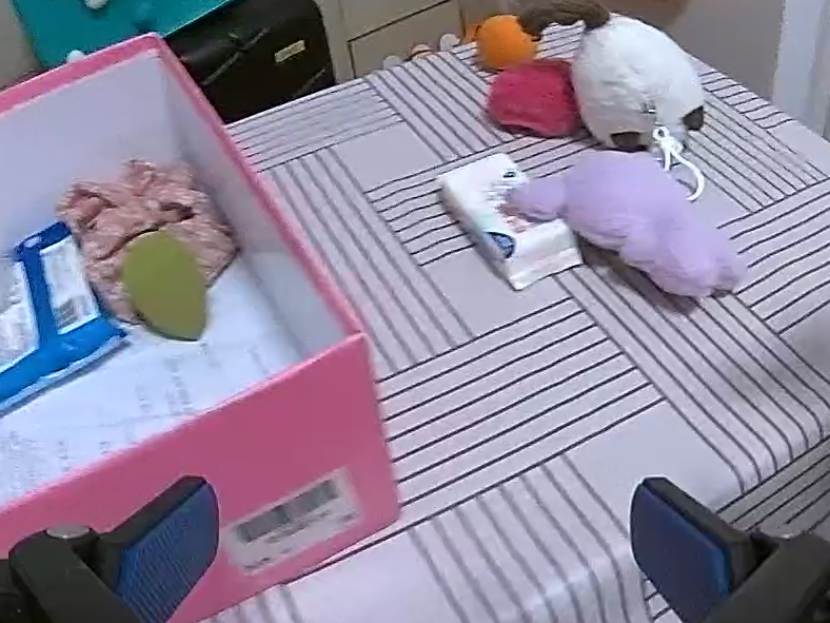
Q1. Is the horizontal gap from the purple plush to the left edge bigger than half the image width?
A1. yes

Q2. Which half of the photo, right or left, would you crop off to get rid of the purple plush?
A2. right

